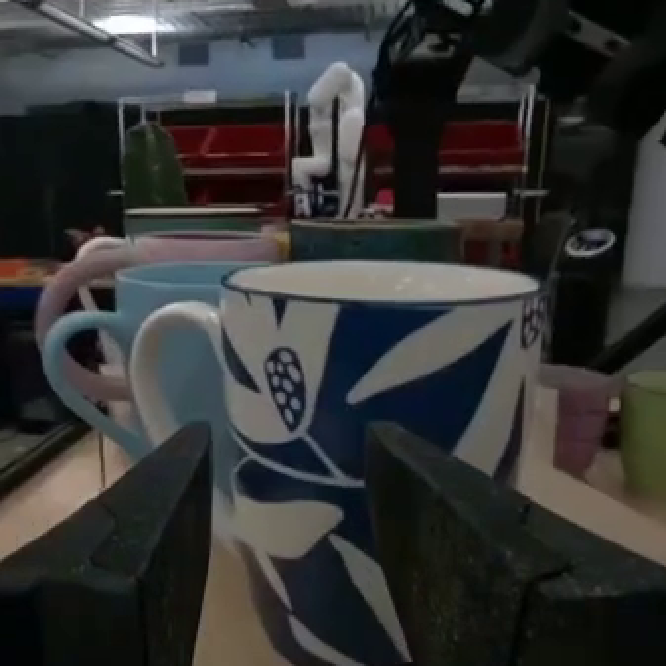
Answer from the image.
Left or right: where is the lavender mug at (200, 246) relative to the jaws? left
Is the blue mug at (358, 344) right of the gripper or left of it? right
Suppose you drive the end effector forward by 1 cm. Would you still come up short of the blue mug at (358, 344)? Yep.
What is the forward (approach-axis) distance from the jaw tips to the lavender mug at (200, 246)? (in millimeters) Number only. 223
